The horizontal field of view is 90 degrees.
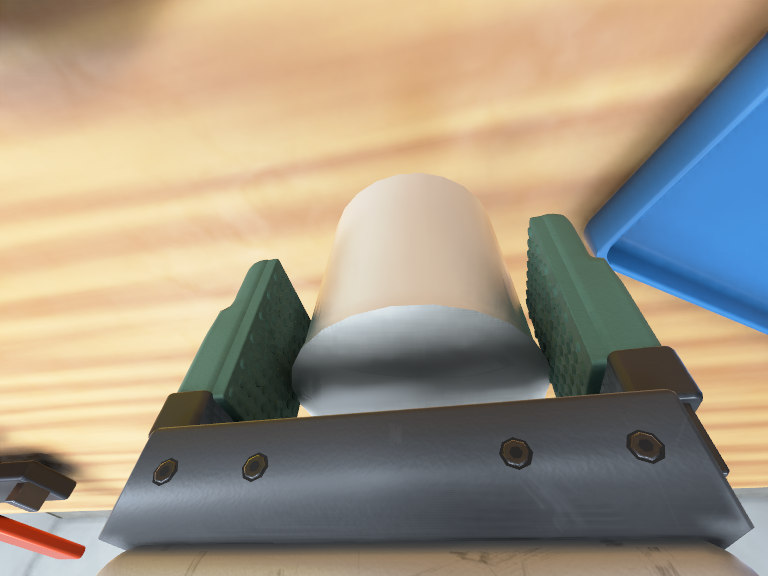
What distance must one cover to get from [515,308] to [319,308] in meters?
0.059

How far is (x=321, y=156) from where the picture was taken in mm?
216

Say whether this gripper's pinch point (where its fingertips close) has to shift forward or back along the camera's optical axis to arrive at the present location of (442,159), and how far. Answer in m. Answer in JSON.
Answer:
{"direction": "forward", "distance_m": 0.083}

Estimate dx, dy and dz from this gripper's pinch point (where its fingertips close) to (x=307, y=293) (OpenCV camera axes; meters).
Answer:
(-0.066, 0.006, 0.160)

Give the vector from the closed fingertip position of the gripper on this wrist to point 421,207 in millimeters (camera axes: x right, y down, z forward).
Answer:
(5, -26, 2)

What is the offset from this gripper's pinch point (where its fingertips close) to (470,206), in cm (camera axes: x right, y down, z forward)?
(2.5, -2.9, 1.4)

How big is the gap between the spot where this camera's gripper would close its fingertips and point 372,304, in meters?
0.035

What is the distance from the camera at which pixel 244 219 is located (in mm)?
248

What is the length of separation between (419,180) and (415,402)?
0.083 metres

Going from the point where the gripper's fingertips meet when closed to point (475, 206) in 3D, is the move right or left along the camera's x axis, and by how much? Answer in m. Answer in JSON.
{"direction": "right", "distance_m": 0.028}

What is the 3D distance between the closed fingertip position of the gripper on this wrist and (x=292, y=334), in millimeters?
42

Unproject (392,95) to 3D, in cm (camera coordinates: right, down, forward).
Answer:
(0.4, -9.7, 19.3)

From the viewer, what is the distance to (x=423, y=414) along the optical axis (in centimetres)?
6.6

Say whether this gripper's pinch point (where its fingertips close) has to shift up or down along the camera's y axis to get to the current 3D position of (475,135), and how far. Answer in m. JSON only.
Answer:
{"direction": "up", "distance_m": 0.080}

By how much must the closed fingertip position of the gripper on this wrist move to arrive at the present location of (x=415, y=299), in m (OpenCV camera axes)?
(0.000, 0.005, -0.035)

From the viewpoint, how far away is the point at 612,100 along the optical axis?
19.0 cm

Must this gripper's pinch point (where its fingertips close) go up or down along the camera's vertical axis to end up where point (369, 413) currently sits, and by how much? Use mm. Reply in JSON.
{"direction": "down", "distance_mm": 24}

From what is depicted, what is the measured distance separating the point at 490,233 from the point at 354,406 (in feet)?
0.257

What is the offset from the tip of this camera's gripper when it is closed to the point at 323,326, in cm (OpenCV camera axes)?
(-2.4, 1.2, -2.8)

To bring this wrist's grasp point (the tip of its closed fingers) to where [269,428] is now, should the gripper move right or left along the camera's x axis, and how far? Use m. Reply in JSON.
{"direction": "left", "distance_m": 0.029}
